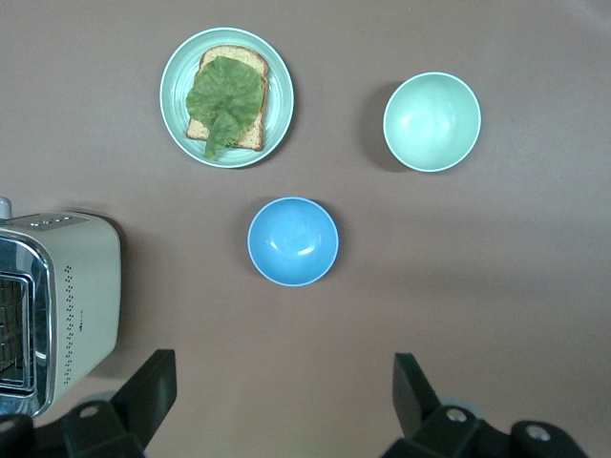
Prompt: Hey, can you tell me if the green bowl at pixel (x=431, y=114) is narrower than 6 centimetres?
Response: no

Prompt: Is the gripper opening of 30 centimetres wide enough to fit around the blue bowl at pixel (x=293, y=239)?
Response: yes

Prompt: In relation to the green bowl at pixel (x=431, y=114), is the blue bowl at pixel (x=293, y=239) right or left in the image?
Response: left

